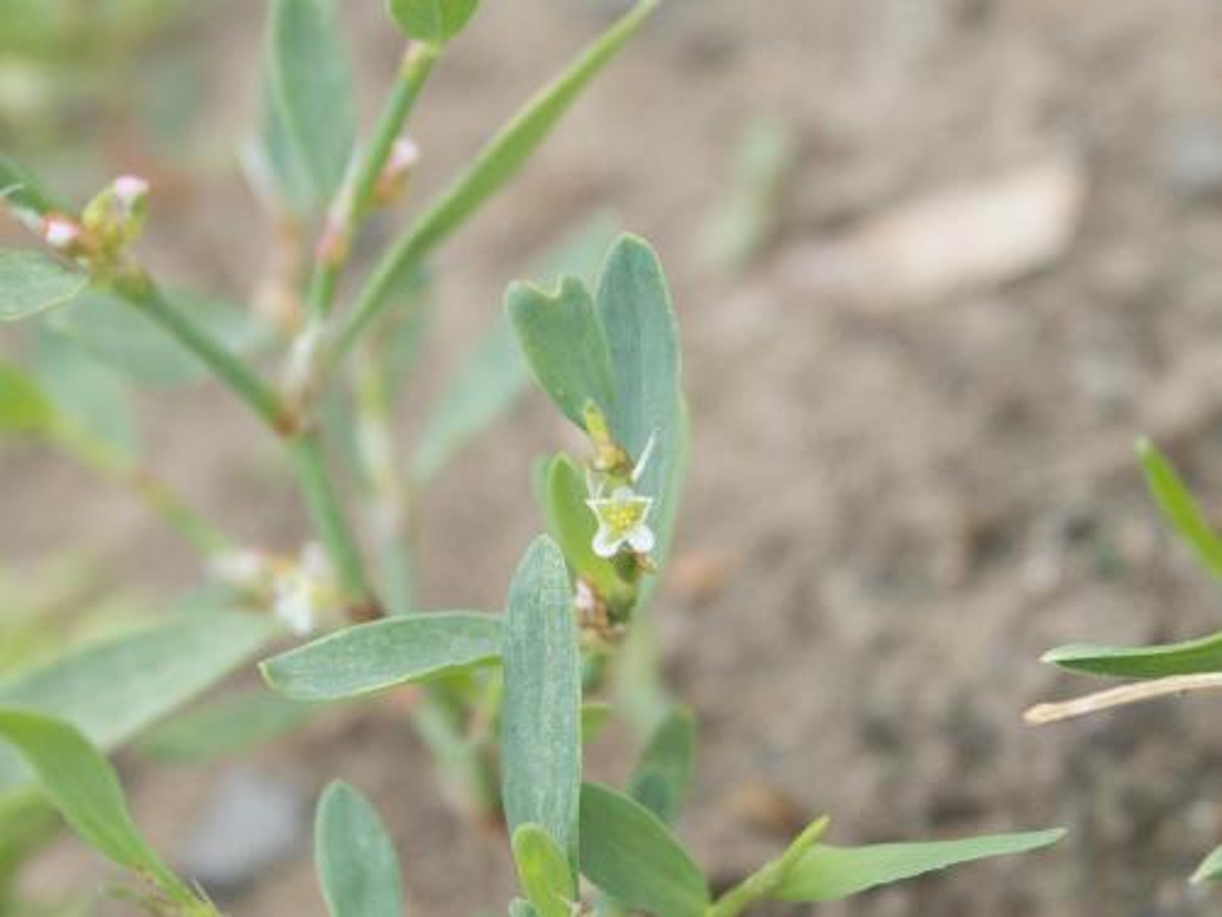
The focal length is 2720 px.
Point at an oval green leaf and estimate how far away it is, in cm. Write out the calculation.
Position in the image: (646, 372)
Edge pixels: (626, 235), (663, 561)
Size in the image = √((663 − 626)² + (561 − 235)²) = 328 px
True size ≈ 1.8 cm
Depth = focal length × true size / size in the image = 2720 × 1.8 / 328 = 14.9 cm
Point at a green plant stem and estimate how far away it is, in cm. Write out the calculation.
Position in the image: (274, 424)
Edge pixels: (138, 270), (377, 612)
Size in the image = √((377 − 138)² + (612 − 270)²) = 417 px
True size ≈ 2.8 cm
Depth = focal length × true size / size in the image = 2720 × 2.8 / 417 = 18.3 cm
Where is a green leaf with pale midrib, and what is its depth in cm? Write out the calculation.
Position in the image: (541, 700)
Edge pixels: (538, 539), (570, 861)
Size in the image = √((570 − 538)² + (861 − 539)²) = 324 px
True size ≈ 1.7 cm
Depth = focal length × true size / size in the image = 2720 × 1.7 / 324 = 14.3 cm
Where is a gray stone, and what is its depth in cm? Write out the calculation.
Position in the image: (245, 830)
Edge pixels: (191, 879), (296, 786)
Size in the image = √((296 − 191)² + (879 − 786)²) = 140 px
True size ≈ 1.1 cm
Depth = focal length × true size / size in the image = 2720 × 1.1 / 140 = 21.4 cm
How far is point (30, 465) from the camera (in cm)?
28.4
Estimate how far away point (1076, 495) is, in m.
0.212
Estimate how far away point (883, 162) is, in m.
0.269
